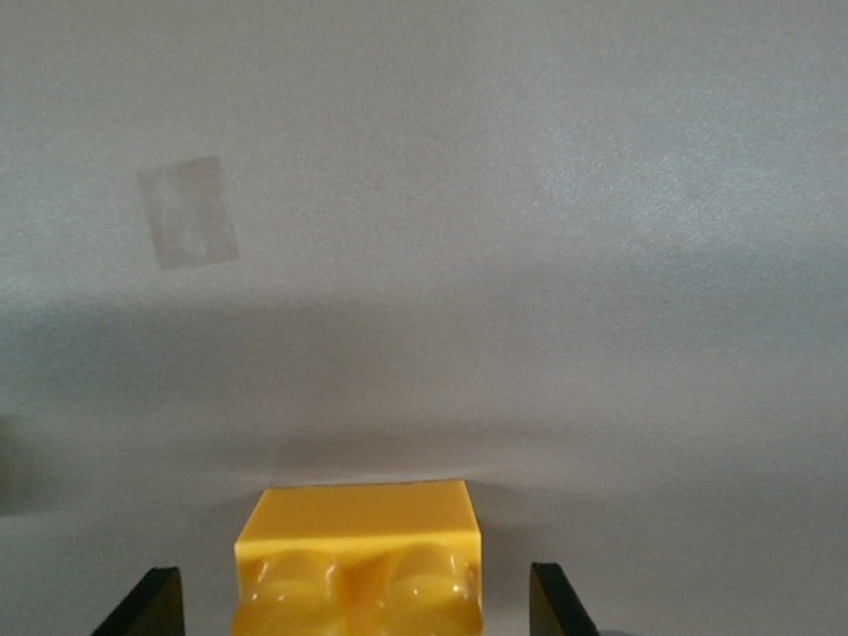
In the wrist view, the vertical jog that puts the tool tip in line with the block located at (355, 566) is 1 centimetre up.
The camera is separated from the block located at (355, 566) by 15 centimetres.
